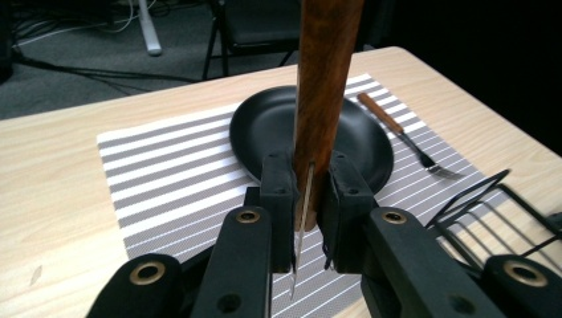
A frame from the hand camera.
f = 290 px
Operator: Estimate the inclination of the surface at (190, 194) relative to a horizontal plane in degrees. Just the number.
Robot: 0
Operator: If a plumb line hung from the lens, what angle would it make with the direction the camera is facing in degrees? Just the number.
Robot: 42
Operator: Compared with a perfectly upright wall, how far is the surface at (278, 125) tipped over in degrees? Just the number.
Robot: 84
